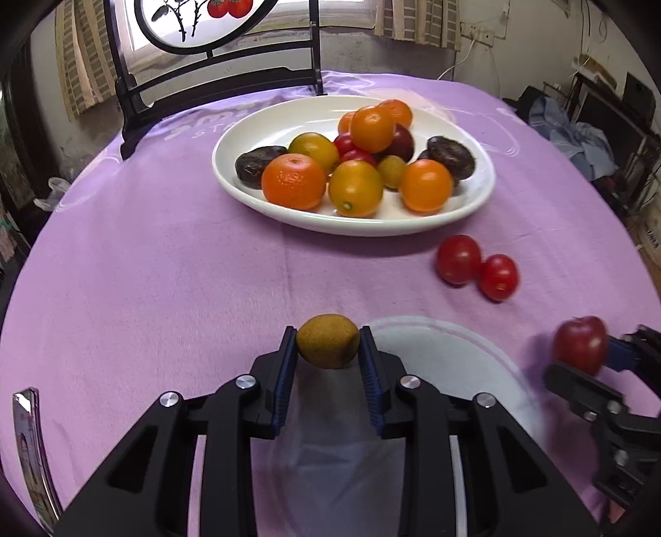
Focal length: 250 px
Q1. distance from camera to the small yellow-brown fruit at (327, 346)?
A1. 4.3 in

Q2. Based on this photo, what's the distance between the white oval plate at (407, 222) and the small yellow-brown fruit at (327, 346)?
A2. 3.0 in

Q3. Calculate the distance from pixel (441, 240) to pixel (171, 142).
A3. 14.4 in

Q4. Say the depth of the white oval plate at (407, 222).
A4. 5.1 in

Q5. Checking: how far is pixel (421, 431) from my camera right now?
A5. 2.2 in

